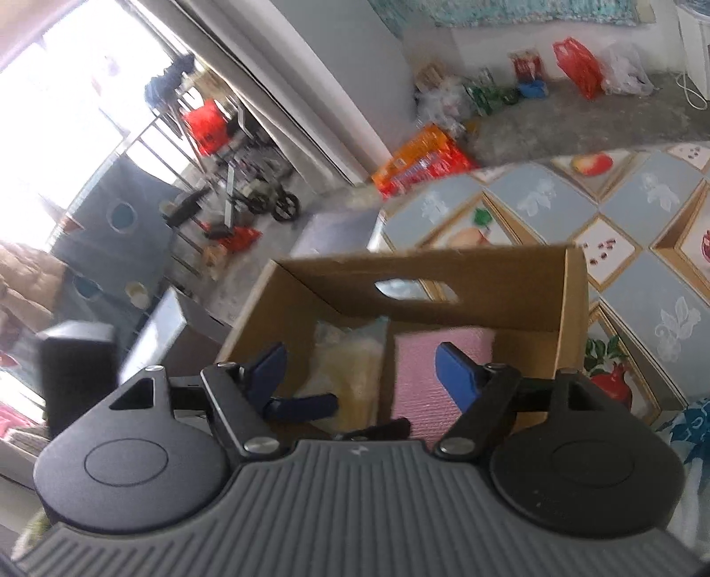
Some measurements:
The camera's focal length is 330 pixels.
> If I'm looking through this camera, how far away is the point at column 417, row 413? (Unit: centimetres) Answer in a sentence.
Along the camera's viewing axis, the point at column 417, row 413 is 27.3cm out.
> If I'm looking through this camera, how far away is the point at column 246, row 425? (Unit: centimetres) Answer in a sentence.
Along the camera's viewing axis, the point at column 246, row 425 is 6.4cm out.
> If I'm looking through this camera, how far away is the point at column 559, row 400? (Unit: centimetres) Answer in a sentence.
Along the camera's viewing axis, the point at column 559, row 400 is 7.0cm out.
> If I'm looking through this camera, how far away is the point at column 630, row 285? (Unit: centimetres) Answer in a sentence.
Along the camera's viewing axis, the point at column 630, row 285 is 24.5cm out.
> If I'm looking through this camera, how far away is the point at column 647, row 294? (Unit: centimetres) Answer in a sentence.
Along the camera's viewing axis, the point at column 647, row 294 is 22.9cm out.
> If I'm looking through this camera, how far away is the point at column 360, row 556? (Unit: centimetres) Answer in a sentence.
Along the camera's viewing axis, the point at column 360, row 556 is 3.4cm out.
